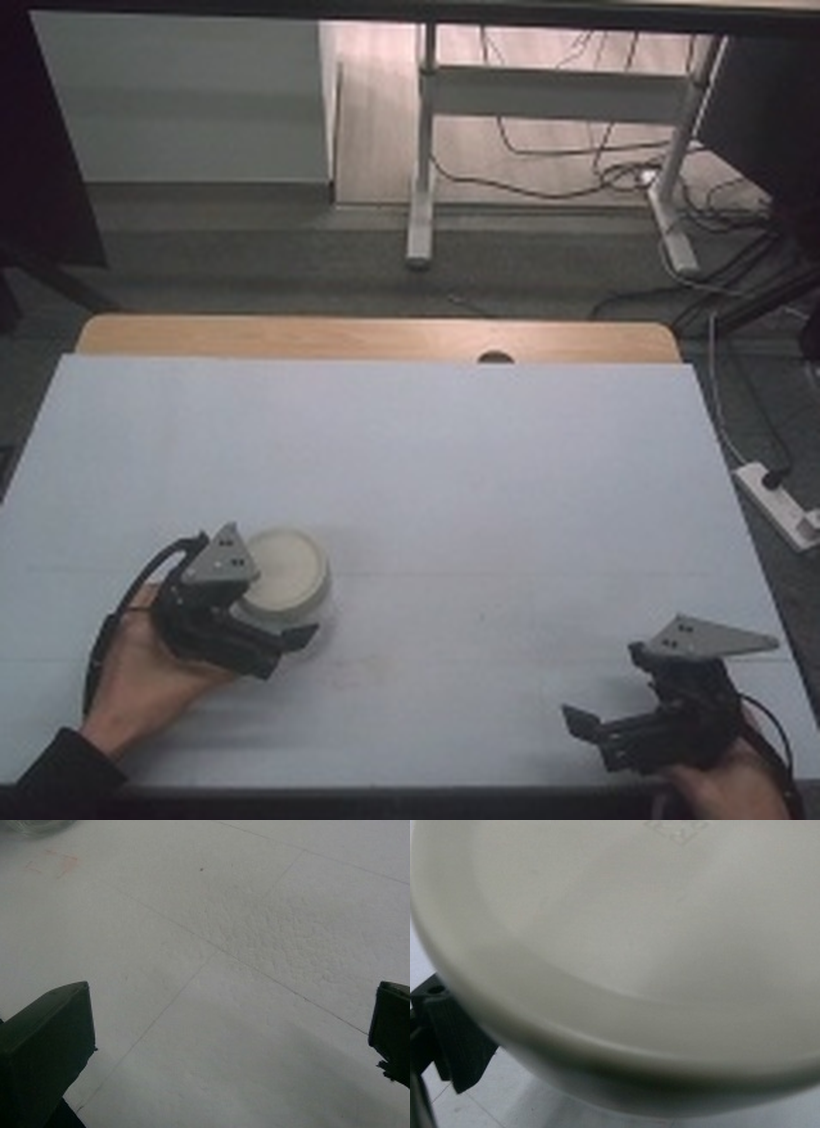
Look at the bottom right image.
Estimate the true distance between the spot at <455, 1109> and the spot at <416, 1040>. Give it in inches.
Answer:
Roughly 2.8 inches.
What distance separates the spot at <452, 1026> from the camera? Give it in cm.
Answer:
Approximately 7.1 centimetres.
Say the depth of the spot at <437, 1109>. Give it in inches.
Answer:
4.8 inches or so.
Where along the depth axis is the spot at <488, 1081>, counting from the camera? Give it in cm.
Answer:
12.9 centimetres, roughly.
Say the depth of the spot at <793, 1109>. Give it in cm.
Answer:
Roughly 12.3 centimetres from the viewpoint.
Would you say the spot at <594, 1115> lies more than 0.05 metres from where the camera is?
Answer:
yes
